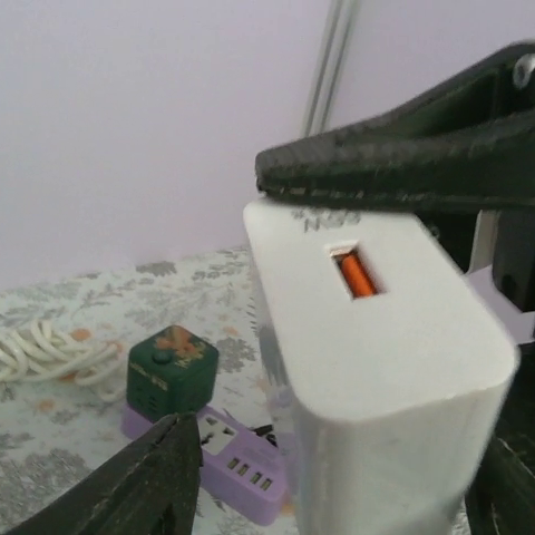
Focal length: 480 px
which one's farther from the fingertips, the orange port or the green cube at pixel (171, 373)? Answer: the green cube
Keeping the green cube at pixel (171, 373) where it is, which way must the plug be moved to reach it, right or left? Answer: left
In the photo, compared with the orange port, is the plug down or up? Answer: down
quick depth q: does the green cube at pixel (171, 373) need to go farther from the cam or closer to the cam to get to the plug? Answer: closer
